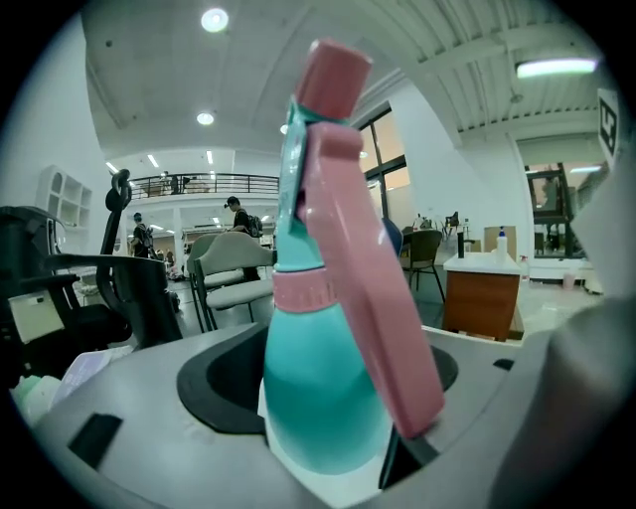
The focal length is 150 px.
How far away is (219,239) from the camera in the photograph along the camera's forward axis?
0.883 metres

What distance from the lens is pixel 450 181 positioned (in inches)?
89.16

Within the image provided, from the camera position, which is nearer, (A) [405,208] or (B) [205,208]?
(A) [405,208]

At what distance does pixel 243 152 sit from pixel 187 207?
313.7 centimetres

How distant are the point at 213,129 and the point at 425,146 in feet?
21.626

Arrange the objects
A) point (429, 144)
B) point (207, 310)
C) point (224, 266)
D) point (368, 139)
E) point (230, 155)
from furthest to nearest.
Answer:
point (230, 155) > point (368, 139) > point (429, 144) > point (224, 266) > point (207, 310)

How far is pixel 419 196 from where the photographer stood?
2.869 meters

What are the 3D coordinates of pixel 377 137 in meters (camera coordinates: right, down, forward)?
(1.725, -3.556, 3.785)

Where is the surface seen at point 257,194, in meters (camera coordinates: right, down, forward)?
(-2.517, -2.347, 5.501)

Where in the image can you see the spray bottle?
(323,398)

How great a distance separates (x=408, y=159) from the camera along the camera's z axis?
2859 millimetres

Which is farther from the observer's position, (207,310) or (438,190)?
(438,190)

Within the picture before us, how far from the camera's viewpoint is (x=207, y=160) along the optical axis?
4542 mm

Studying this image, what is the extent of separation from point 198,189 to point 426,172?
6946 mm

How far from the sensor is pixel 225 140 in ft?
14.425

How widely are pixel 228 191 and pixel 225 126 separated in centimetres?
245.7

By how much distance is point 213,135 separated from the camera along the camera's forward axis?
12.974 feet

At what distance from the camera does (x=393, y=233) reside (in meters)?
1.100
